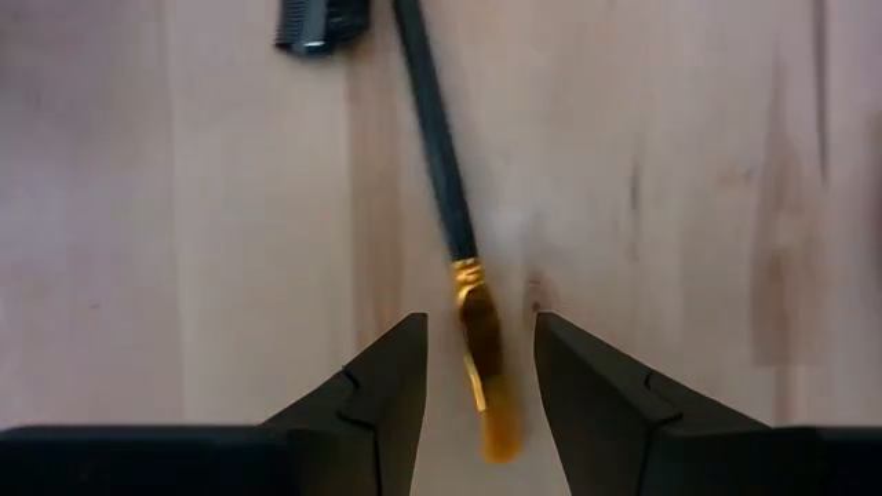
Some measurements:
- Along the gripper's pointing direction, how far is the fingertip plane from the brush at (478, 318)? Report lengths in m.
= 0.006
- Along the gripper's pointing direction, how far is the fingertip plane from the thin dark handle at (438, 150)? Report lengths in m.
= 0.017
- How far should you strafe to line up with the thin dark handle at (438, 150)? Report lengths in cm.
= 1.2 to the left
